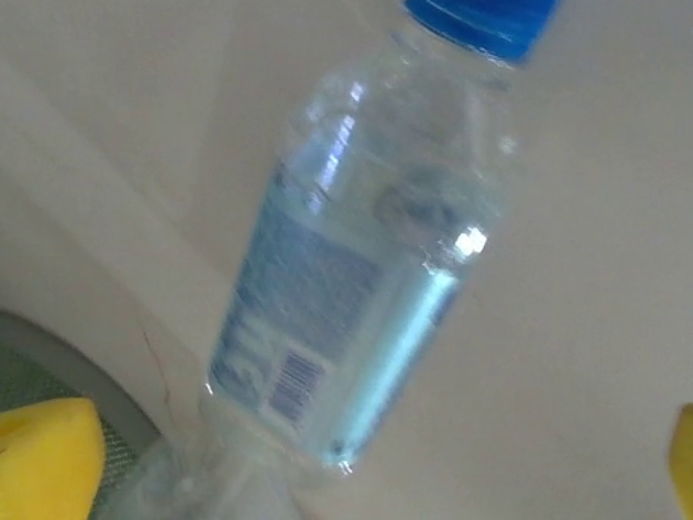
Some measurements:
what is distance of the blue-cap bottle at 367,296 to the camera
14.1 cm.

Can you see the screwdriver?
Nope.

